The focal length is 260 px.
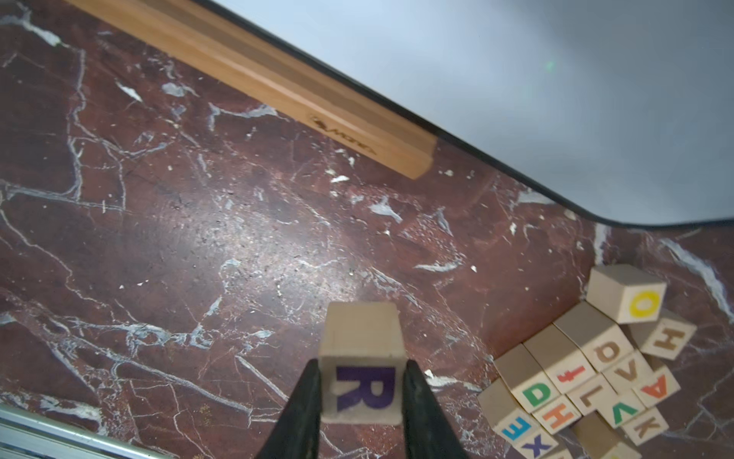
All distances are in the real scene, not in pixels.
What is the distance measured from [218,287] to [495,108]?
216 millimetres

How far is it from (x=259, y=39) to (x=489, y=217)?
178 millimetres

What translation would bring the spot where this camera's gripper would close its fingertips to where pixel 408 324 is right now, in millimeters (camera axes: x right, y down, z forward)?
(39, 28, 124)

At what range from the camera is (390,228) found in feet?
0.64

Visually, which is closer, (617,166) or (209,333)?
(617,166)

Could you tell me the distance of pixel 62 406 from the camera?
0.777ft

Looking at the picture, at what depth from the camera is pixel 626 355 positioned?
0.639ft

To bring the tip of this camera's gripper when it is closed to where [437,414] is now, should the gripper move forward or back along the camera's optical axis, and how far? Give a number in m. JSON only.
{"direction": "back", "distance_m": 0.027}

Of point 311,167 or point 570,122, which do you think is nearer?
point 570,122

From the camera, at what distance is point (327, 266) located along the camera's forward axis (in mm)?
203

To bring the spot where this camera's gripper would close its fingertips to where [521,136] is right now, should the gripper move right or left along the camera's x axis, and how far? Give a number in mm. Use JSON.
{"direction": "right", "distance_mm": 66}

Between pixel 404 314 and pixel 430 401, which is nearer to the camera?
pixel 430 401

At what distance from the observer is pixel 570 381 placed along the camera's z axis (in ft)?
0.66

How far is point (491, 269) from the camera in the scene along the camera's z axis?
0.21 metres

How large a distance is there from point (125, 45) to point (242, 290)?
0.17 m

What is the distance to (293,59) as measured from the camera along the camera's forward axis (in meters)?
0.12

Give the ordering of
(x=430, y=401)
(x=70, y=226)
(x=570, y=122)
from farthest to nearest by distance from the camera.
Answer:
(x=70, y=226), (x=570, y=122), (x=430, y=401)

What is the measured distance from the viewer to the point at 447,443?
0.198 ft

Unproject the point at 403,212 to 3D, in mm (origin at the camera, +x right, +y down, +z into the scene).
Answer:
(32, -9, 192)

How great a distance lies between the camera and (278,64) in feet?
0.37

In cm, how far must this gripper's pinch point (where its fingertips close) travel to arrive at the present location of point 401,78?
10.8

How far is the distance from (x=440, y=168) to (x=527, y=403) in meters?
0.19

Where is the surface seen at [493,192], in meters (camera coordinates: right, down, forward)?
(0.097, -0.022, 0.189)

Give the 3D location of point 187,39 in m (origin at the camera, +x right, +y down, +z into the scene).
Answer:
(-0.073, -0.073, 0.108)

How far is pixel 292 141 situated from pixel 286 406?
147 mm

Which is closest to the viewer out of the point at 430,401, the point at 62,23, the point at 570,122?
the point at 430,401

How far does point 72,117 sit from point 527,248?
333mm
